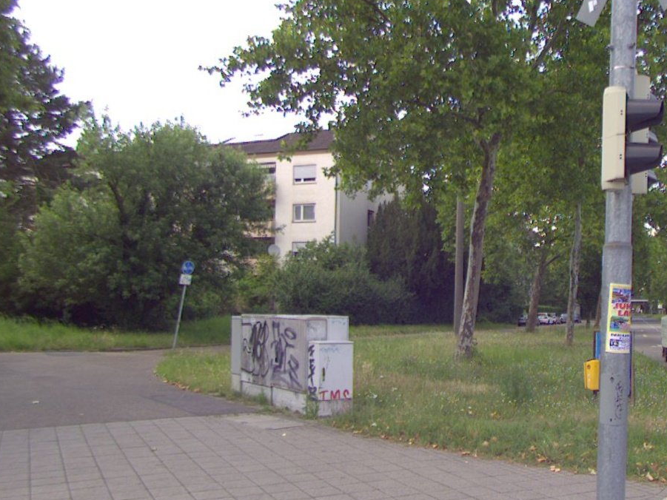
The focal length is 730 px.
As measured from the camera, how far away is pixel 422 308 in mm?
52579

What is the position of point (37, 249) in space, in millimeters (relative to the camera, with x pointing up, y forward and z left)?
(-68, 30332, 11415)

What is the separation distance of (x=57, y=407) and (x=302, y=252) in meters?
39.0

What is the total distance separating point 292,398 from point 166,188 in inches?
842

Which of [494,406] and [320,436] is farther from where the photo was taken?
[494,406]

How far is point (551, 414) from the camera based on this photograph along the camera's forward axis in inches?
364

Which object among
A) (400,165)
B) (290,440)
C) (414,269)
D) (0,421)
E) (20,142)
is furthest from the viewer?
(414,269)

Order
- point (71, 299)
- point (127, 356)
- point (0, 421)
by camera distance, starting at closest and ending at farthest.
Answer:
1. point (0, 421)
2. point (127, 356)
3. point (71, 299)

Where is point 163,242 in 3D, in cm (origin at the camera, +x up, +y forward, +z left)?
(23, 2897, 638)

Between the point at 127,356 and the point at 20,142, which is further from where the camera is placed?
the point at 20,142

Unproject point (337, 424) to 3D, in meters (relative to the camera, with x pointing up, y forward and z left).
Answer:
(-2.21, 9.61, -0.06)

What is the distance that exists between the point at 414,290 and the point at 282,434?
43.2 metres

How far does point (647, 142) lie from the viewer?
4483mm

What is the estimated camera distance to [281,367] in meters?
11.6

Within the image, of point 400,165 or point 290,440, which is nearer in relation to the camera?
point 290,440

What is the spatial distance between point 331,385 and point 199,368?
628cm

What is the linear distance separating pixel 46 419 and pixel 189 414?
1.90 meters

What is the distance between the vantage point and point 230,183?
106ft

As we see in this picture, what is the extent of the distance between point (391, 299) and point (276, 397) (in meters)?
37.2

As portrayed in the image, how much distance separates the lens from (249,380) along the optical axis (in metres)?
12.6

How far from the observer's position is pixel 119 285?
3094 centimetres

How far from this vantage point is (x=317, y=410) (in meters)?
10.6

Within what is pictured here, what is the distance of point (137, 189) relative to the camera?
30278 mm
